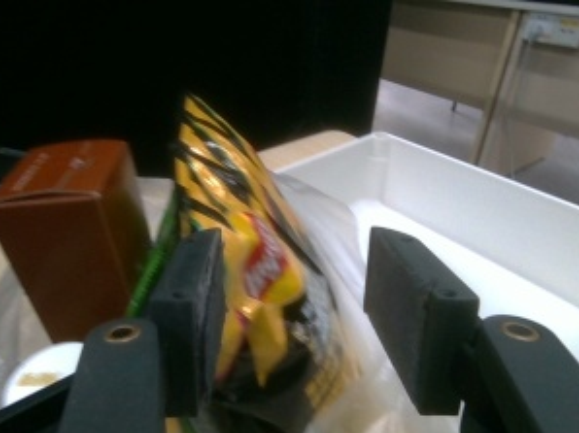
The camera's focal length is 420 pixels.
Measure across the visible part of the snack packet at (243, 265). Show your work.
Physical size ≈ 18.0 cm
Endpoints: (185, 98), (302, 432)
Size in the image = √((302 − 185)² + (432 − 98)²) = 354 px
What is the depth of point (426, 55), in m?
1.69
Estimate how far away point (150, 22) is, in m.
1.18
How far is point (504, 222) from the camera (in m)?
0.39
